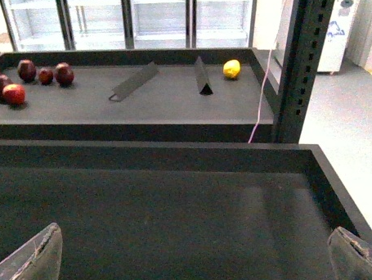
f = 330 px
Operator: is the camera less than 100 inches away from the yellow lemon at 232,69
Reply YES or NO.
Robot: YES
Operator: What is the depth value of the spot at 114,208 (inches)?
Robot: 26.7 inches
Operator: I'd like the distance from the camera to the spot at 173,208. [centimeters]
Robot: 68.2 centimeters
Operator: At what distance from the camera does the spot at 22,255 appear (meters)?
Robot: 0.077 meters
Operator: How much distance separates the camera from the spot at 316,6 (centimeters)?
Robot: 64.2 centimeters
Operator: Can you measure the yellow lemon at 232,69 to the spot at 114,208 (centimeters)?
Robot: 84.6 centimeters
